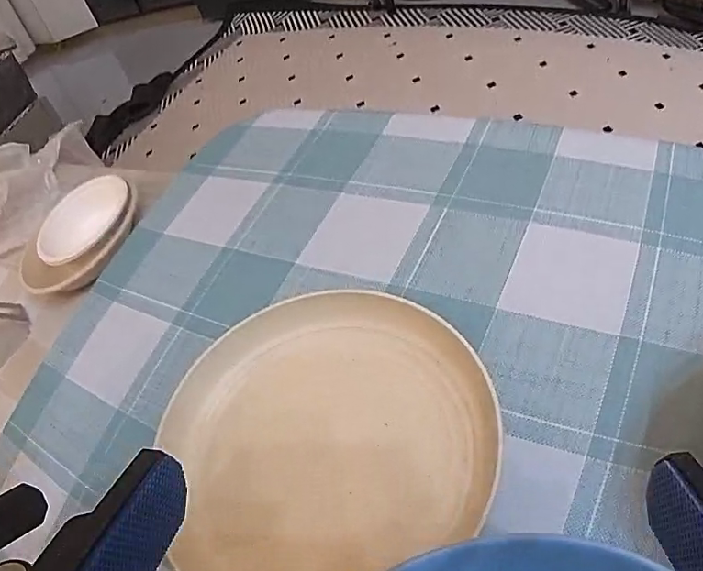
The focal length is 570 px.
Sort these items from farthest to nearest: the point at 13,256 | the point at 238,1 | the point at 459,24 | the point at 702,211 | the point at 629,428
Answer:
the point at 238,1
the point at 459,24
the point at 13,256
the point at 702,211
the point at 629,428

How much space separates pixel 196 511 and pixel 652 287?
33.0 centimetres

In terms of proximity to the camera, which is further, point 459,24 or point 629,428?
point 459,24

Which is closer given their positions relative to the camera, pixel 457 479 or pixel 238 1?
pixel 457 479

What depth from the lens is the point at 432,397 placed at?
0.331 metres

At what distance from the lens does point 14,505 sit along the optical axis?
0.834 feet

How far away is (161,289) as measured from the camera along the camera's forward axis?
0.479 meters

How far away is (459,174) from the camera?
454 millimetres

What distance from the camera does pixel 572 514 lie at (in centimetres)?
26.7

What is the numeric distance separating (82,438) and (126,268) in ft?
0.584

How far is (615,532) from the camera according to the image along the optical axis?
0.252 meters

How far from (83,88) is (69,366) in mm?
2378

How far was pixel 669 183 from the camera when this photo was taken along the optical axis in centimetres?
38.3

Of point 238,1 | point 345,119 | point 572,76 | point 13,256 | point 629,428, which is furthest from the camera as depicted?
point 238,1

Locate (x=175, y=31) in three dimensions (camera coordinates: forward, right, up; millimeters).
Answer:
(2405, -863, 1206)

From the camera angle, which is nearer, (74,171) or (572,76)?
(74,171)

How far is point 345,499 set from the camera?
30.9 centimetres

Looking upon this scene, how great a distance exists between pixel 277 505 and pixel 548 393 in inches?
6.93

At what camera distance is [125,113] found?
1.901 meters

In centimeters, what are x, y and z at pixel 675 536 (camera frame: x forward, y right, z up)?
(8.7, 6.1, -4.8)

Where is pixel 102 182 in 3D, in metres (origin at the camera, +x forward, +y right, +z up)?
(0.706, -0.342, 0.140)

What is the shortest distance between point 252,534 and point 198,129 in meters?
1.601

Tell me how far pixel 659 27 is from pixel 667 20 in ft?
0.194
